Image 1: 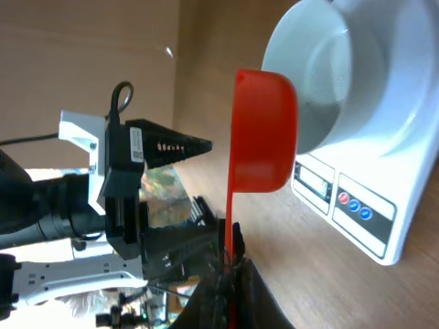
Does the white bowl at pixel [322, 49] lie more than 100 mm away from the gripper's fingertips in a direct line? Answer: Yes.
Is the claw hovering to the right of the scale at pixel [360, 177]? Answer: No.
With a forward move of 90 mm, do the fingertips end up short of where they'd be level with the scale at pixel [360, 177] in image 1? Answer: Yes.
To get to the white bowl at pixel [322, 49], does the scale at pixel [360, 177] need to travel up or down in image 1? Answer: Up.
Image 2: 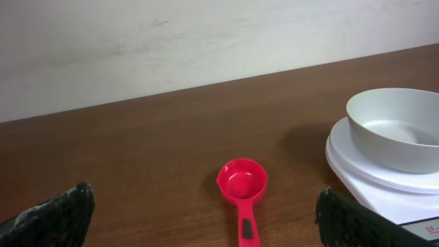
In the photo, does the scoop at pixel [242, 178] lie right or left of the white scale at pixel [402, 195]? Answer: Left.
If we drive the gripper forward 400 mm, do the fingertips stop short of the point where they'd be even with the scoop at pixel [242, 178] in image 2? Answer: No.
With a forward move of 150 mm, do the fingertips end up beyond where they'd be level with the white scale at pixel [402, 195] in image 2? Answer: Yes.
